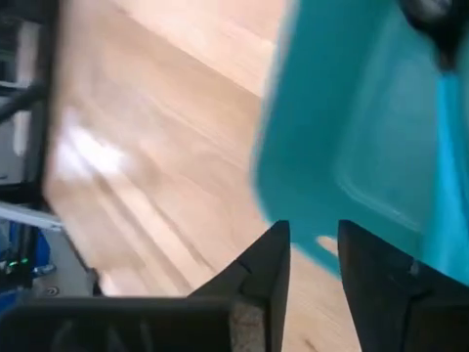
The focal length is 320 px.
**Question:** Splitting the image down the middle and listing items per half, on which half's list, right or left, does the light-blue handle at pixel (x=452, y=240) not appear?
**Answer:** left

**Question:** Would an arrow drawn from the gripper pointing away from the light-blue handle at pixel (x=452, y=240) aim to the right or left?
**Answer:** left

